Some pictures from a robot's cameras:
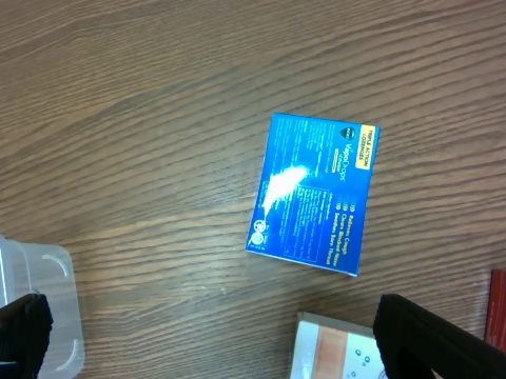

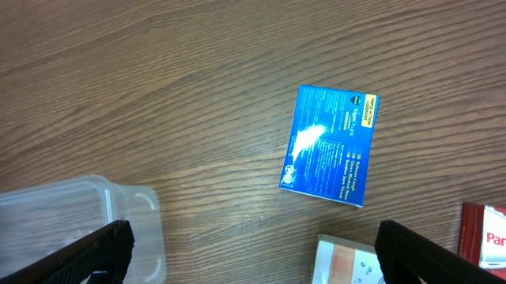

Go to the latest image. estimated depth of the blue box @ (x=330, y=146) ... 10.2 in
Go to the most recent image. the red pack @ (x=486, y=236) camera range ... 8.7 in
